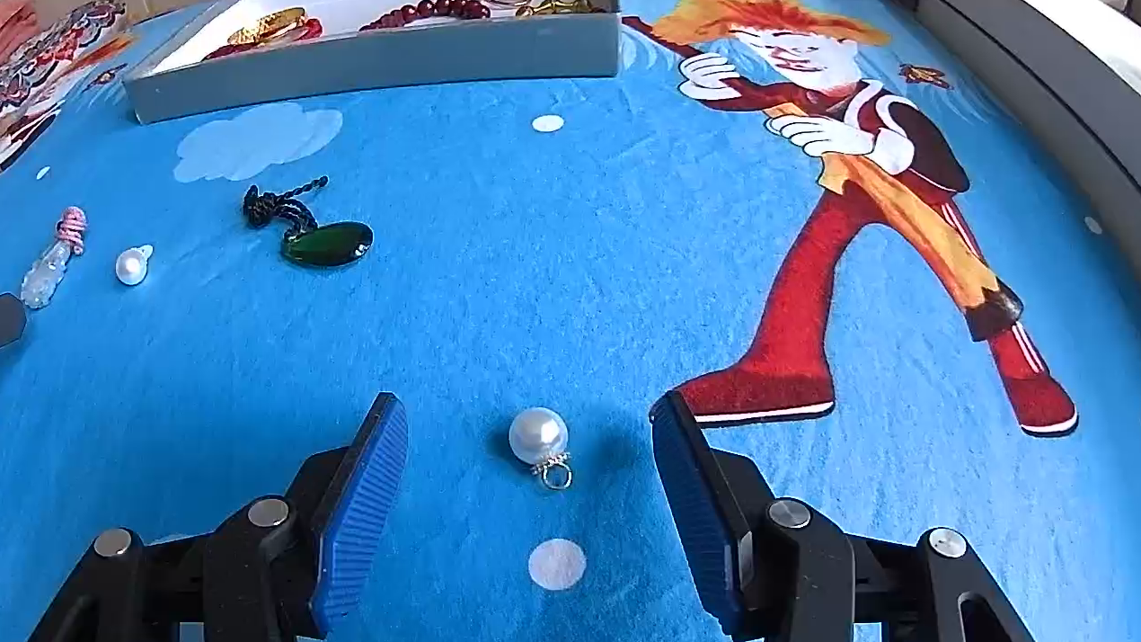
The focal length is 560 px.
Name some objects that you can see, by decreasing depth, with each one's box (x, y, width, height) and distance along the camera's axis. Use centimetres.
1. green stone pendant: [281, 221, 92, 46], 17.9 cm
2. white pearl pendant: [115, 245, 39, 41], 17.6 cm
3. white pearl pendant: [509, 407, 59, 60], 12.3 cm

